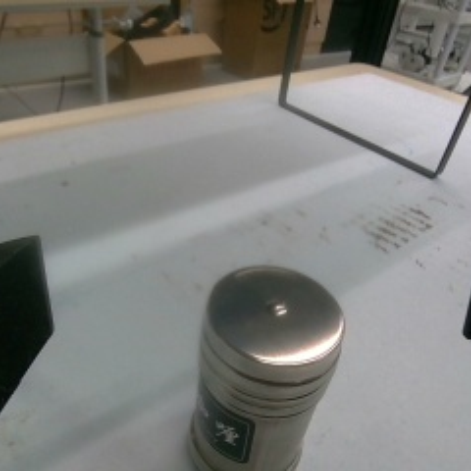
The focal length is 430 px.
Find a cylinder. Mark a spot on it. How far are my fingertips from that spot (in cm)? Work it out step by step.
Where the fingertips would meet: at (250, 264), depth: about 11.4 cm
Cylinder: at (273, 326), depth: about 11.8 cm
Ahead = object depth - fingertip depth = 11.8 - 11.4 = 0.4 cm
Right of the fingertips: about 0.7 cm
Down from the fingertips: about 1.8 cm
Straight-line distance = sqrt(ahead^2 + right^2 + down^2) = sqrt(0.4^2 + 0.7^2 + 1.8^2) = 2.0 cm
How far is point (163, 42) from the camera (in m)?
2.23
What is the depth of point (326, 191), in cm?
34.3
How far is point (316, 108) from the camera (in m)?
0.49
